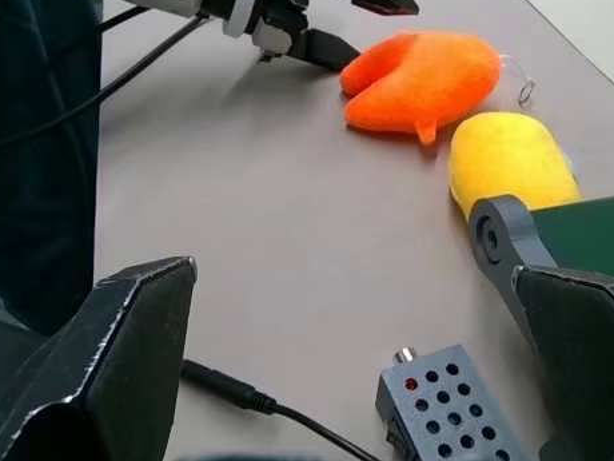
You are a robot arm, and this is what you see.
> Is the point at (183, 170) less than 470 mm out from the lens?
Yes.
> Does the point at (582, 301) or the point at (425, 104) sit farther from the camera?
The point at (425, 104).
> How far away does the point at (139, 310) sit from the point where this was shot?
About 72 mm.
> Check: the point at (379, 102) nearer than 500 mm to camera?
Yes.
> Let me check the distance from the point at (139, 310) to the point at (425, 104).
About 306 mm.
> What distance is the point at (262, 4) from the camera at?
About 351 mm.
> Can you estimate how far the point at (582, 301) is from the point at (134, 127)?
About 352 mm.
